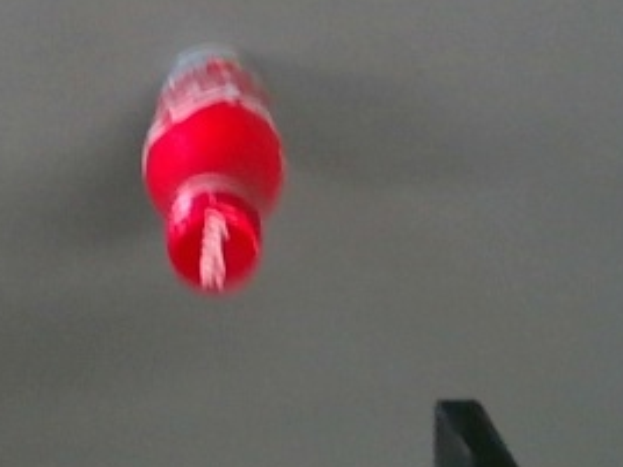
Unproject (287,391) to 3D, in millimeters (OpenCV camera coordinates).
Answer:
(-14, 78, 468)

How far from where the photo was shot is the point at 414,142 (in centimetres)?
42.8

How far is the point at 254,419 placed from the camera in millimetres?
471

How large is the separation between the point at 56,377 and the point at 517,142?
0.253 m

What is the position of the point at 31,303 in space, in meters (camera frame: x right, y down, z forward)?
(-0.138, 0.034, 0.436)

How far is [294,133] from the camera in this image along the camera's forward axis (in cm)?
42.0

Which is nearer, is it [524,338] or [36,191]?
[36,191]

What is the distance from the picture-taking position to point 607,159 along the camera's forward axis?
0.442 meters

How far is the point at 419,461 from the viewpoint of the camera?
19.29 inches

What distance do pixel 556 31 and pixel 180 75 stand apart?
0.572ft

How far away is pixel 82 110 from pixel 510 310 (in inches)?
9.11

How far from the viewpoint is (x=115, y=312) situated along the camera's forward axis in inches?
17.42

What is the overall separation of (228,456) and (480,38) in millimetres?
245

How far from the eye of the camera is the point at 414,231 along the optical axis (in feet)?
1.457

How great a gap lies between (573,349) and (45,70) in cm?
29.5

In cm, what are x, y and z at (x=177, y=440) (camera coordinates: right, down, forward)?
(-7.0, 10.5, 47.1)

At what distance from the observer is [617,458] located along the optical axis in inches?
19.77

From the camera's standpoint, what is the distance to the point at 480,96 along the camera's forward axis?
424mm

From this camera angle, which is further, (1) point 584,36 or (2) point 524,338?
(2) point 524,338

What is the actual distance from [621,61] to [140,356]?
271 millimetres

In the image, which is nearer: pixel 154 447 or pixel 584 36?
pixel 584 36
